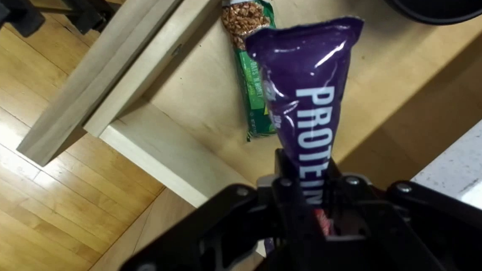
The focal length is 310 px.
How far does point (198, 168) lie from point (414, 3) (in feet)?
0.727

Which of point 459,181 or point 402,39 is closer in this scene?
point 459,181

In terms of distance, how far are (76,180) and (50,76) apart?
0.372 metres

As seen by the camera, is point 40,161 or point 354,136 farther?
point 354,136

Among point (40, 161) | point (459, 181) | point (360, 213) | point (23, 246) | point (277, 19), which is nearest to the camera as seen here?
point (360, 213)

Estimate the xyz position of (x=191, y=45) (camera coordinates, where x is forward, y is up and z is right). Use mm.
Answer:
(285, 83, -46)

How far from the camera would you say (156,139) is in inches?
9.97

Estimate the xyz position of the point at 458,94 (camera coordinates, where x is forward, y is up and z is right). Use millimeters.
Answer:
(308, 42, 221)

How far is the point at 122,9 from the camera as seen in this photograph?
17.4cm

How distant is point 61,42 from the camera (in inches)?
36.98

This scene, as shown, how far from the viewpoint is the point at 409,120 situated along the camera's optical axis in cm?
31.7

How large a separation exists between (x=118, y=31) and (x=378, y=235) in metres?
0.168

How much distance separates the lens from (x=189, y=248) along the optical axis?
90mm

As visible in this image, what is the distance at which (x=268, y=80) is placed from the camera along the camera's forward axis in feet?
0.403

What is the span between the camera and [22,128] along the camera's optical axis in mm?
1030

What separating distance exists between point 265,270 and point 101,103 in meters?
0.172

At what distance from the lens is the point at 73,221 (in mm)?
1158
